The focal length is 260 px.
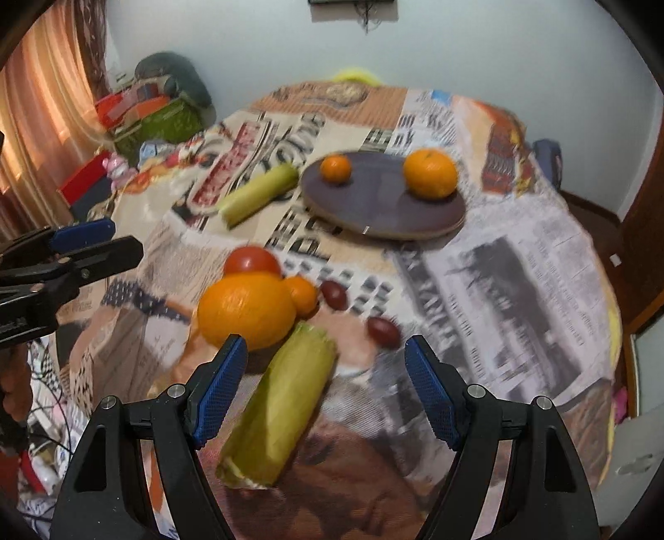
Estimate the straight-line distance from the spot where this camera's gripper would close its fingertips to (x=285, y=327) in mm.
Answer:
32

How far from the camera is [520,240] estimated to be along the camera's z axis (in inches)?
8.84

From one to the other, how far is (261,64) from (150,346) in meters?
1.473

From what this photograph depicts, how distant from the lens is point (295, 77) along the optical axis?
1063 mm

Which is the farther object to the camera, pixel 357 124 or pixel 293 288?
pixel 357 124

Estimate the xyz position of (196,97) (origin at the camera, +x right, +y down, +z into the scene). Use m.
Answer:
(-0.761, -1.054, 1.111)

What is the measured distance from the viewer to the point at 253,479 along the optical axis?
93 mm

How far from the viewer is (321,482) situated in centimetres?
11.6

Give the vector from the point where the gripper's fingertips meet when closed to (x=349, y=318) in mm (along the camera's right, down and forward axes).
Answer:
(18, -3, 65)

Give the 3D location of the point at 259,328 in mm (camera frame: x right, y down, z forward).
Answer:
(-36, 29, 137)

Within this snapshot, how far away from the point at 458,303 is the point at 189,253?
10.94 inches

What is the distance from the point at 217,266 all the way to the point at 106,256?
0.146 meters

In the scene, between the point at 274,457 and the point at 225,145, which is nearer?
the point at 274,457

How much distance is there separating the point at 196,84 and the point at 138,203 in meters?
1.324

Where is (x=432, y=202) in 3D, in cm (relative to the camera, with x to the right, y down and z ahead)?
(12.6, -8.5, 27.2)

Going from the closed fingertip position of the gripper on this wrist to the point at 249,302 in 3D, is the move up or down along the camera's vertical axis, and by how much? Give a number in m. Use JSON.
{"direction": "up", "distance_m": 0.022}

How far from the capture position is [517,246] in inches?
8.72

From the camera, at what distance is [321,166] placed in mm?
287

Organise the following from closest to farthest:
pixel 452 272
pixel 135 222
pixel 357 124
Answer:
1. pixel 452 272
2. pixel 135 222
3. pixel 357 124

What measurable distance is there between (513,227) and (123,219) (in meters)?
0.547

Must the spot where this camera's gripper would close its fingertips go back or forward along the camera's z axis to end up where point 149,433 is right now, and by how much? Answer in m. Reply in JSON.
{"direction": "back", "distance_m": 0.072}

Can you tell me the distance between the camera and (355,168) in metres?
0.316

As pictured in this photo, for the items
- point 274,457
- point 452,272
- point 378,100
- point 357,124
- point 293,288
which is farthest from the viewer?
point 378,100

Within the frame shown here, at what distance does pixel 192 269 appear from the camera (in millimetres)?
245

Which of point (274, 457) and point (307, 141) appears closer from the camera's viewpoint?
point (274, 457)

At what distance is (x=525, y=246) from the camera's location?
0.219m

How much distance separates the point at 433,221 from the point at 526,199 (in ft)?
0.587
